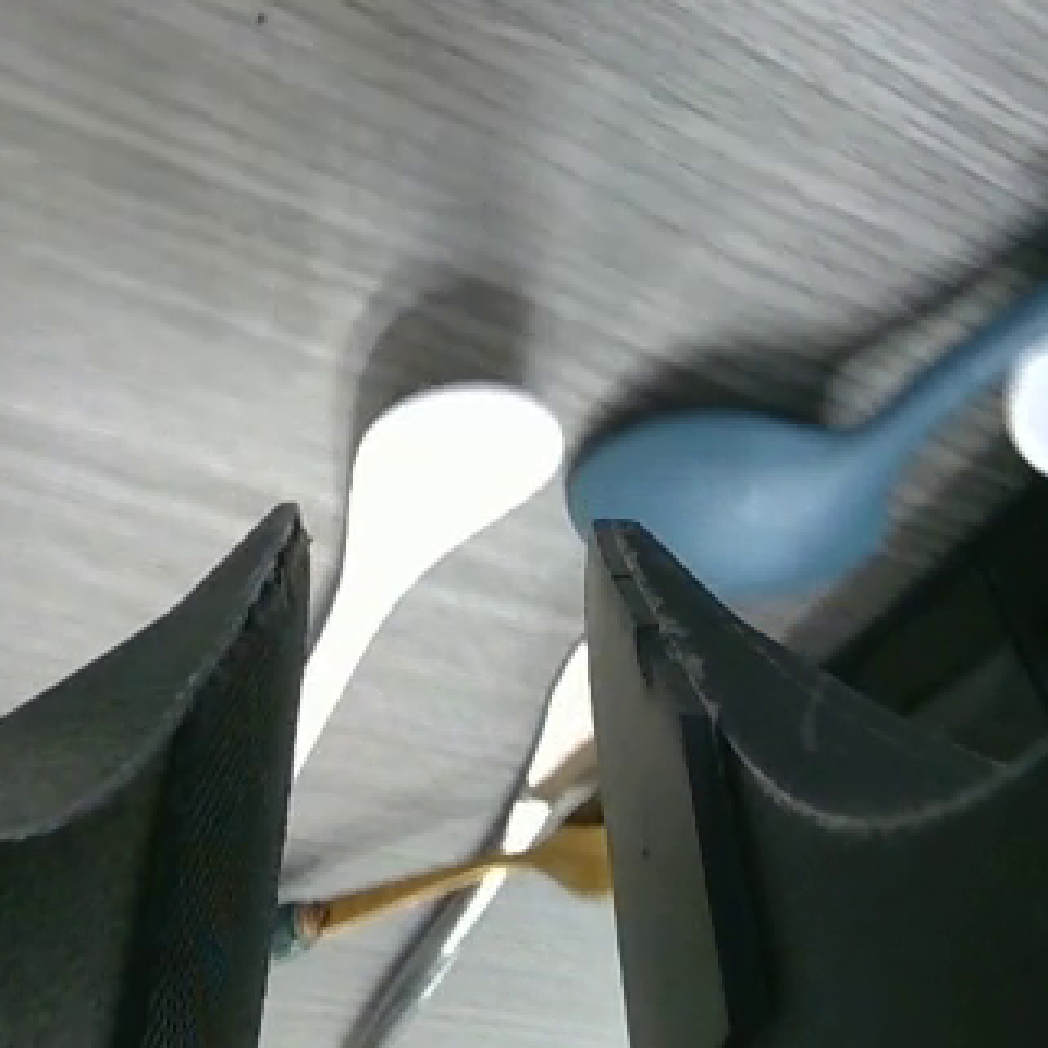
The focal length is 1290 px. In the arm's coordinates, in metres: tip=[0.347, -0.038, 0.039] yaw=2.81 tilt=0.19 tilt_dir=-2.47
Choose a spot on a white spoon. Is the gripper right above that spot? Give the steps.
White spoon: at (465, 452)
Where the gripper would land: (439, 402)
Gap right in the picture ≈ 0.004 m
Gap up in the picture ≈ -0.008 m
Picture right, in the arm's axes = (cos(yaw), sin(yaw)) = (cos(2.81), sin(2.81)) = (-0.946, 0.326)
Picture up, in the arm's axes = (-sin(yaw), cos(yaw)) = (-0.326, -0.946)
Move = gap right × picture right + gap up × picture up = 0.004 × (-0.946, 0.326) + (-0.008) × (-0.326, -0.946) = (-0.001, 0.009) m
New position = tip + move = (0.347, -0.038) + (-0.001, 0.009) = (0.346, -0.029) m
Distance to move = √((-0.001)² + 0.009²) = 0.009 m
Lined up (within 0.02 m)? 0.009 < 0.02, so yes
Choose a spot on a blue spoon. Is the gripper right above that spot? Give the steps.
Blue spoon: at (768, 504)
Where the gripper would land: (439, 402)
Gap right in the picture ≈ 0.043 m
Gap up in the picture ≈ -0.012 m
Picture right, in the arm's axes = (cos(yaw), sin(yaw)) = (cos(2.81), sin(2.81)) = (-0.946, 0.326)
Picture up, in the arm's axes = (-sin(yaw), cos(yaw)) = (-0.326, -0.946)
Move = gap right × picture right + gap up × picture up = 0.043 × (-0.946, 0.326) + (-0.012) × (-0.326, -0.946) = (-0.037, 0.025) m
New position = tip + move = (0.347, -0.038) + (-0.037, 0.025) = (0.310, -0.013) m
Distance to move = √((-0.037)² + 0.025²) = 0.045 m
Lined up (within 0.02 m)? 0.045 ≥ 0.02, so no
